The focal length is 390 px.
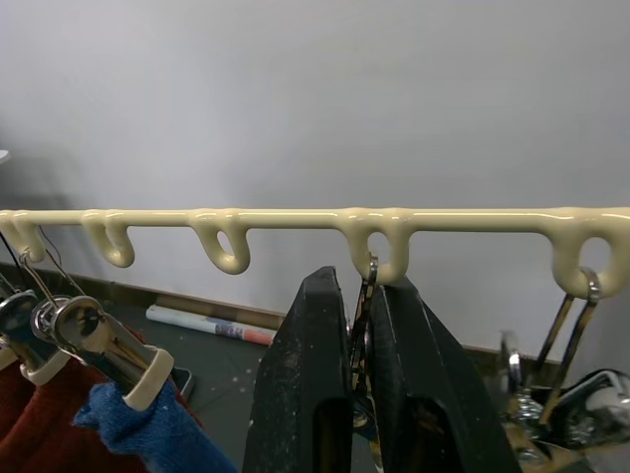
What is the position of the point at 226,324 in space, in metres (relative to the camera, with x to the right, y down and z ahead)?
(-0.241, 0.241, 1.066)

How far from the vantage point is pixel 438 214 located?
0.08 metres

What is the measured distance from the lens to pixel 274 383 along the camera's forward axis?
64mm

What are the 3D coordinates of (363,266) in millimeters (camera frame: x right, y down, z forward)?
(11, 7, 88)

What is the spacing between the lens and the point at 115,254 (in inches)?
4.50

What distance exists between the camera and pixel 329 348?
0.07 metres

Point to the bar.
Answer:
(296, 217)

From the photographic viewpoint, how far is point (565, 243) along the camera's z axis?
76 millimetres

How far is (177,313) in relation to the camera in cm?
112.2

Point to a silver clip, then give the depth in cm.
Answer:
[361,303], 8.9 cm

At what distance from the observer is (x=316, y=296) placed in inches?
3.11

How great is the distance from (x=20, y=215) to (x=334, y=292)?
0.11 m

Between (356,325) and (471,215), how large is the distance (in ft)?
0.12

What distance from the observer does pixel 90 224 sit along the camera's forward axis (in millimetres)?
105

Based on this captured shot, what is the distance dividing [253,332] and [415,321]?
1.01m
